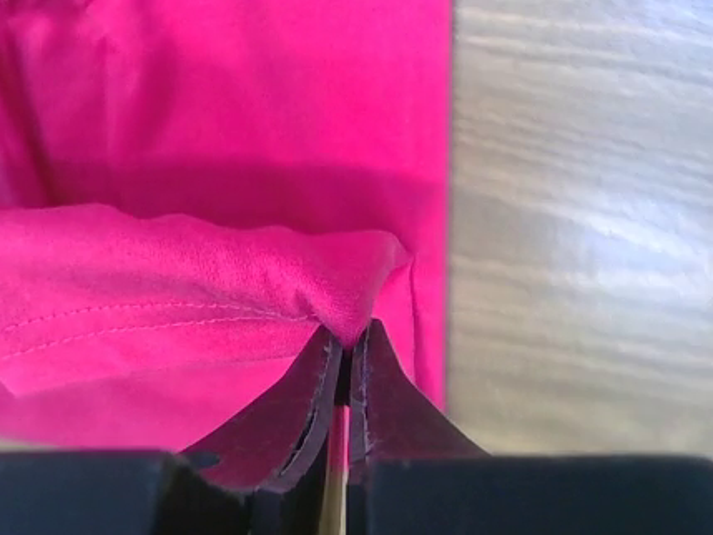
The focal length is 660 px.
Find the depth of the shirt located at (208, 32). Tell me briefly. -> Looks like 190 mm.
Tell me if the surface at (584, 467) is farther away than the surface at (590, 381). Yes or no? -> No.
How far back from the lens is the surface at (72, 161)? Tell me briefly. -> Looks like 216 mm.
